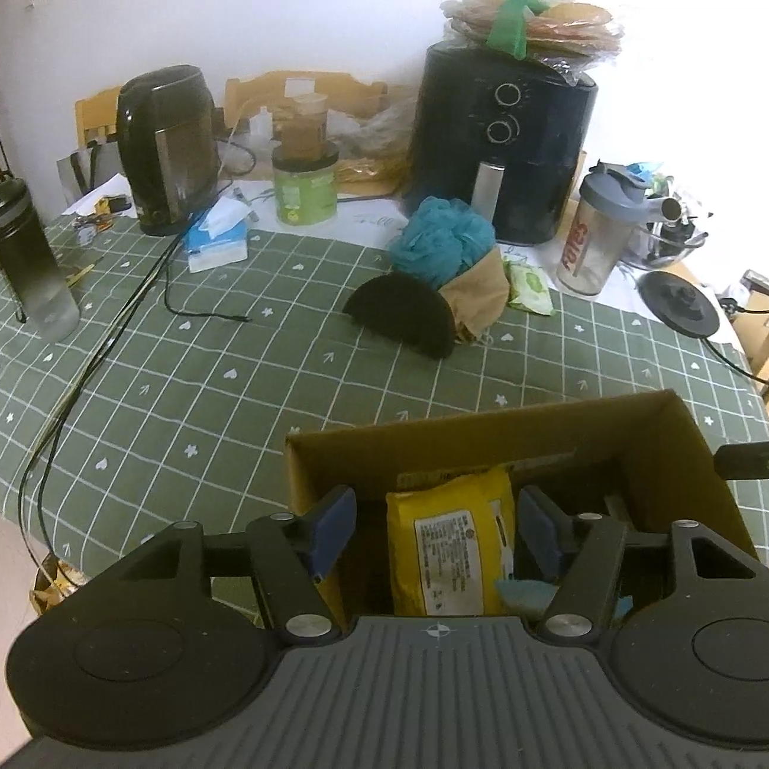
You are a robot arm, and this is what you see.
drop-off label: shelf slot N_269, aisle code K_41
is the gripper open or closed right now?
the gripper is open, with a gap between its two fingers.

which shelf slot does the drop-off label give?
the label gives shelf slot N_269.

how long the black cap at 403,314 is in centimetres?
11.4

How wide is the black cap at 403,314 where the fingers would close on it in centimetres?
6.9

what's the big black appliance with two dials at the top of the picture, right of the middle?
an air fryer

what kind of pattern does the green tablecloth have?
it has a white grid with little hearts, stars and arrows.

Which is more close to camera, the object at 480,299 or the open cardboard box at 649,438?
open cardboard box

